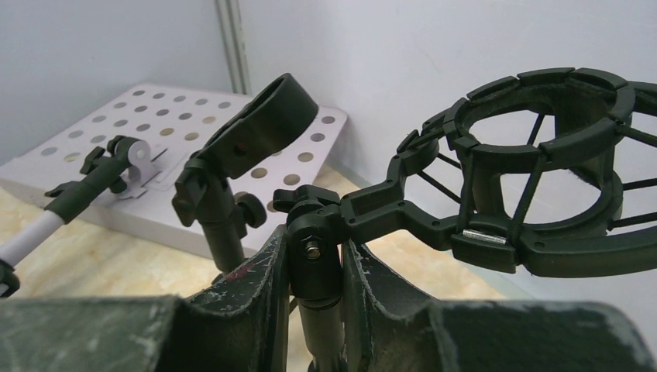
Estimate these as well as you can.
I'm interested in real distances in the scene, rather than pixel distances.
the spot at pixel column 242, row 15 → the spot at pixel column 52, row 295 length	51.5 cm.
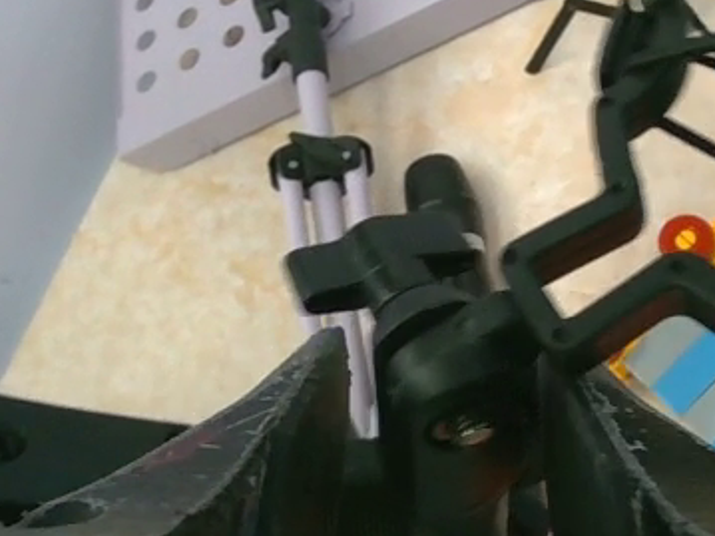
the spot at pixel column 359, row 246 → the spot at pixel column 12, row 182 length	71.5 cm.
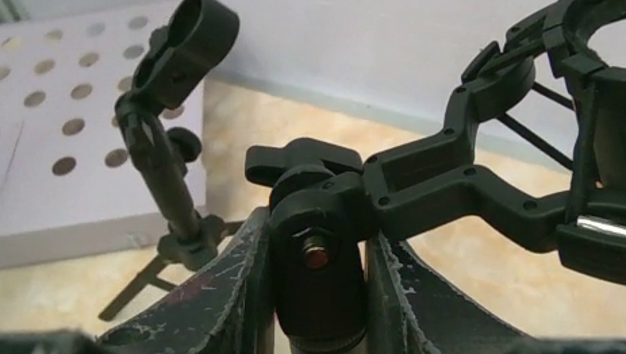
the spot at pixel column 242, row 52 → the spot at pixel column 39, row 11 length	31.2 cm.
